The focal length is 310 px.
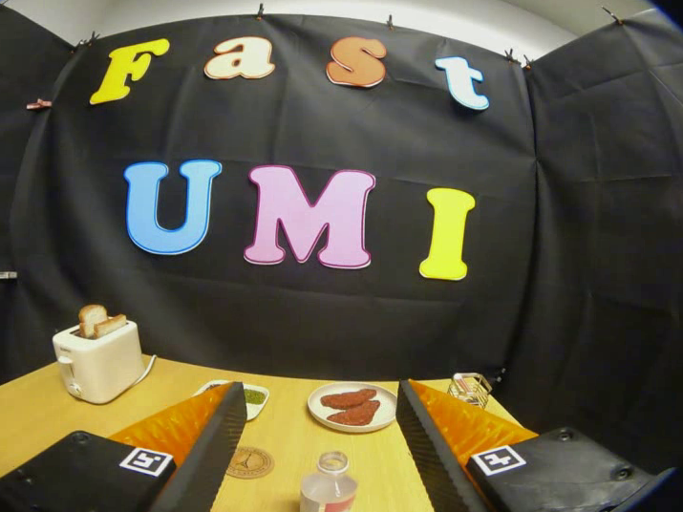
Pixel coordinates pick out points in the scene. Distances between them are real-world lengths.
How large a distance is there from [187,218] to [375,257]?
1.758 feet

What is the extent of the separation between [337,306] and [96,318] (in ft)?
2.012

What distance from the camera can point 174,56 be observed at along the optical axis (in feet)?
2.500

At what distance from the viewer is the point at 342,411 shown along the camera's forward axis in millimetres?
570

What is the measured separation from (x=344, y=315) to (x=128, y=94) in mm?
1117

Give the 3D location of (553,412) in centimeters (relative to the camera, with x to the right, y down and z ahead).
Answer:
(65.0, 53.7, 66.5)

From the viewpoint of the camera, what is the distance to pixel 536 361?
806 millimetres

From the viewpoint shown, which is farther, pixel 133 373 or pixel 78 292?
pixel 78 292

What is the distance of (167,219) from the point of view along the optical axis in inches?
30.82

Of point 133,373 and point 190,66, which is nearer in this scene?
point 133,373

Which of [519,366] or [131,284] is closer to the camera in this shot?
[131,284]

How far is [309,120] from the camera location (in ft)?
2.699

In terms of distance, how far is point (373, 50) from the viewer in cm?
85.1

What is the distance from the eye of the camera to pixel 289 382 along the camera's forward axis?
2.228ft

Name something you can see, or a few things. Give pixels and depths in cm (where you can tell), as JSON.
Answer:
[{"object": "coaster", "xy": [249, 462], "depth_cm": 35.3}, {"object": "bottle", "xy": [328, 494]}, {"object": "table", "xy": [14, 422]}]

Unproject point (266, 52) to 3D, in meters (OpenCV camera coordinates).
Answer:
(-0.240, -0.779, 0.804)

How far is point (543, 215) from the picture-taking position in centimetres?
87.7

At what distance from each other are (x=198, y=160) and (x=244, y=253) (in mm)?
338
